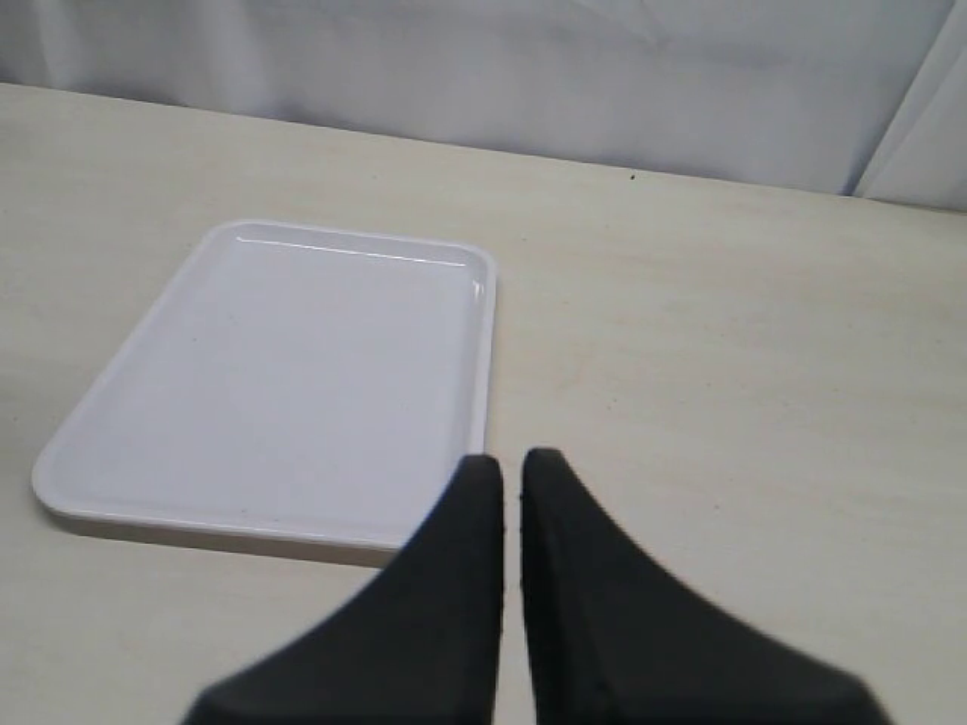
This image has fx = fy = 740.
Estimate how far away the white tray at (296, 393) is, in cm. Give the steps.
Actual size ≈ 19.3 cm
Edge pixels: (111, 363), (485, 404)
Size in pixels = √((485 - 111)² + (404 - 363)²) = 376 px
Distance = focal length · actual size / size in pixels = 740 · 19.3 / 376 = 38.0 cm
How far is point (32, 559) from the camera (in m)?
0.302
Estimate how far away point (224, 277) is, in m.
0.469
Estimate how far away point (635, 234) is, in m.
0.566
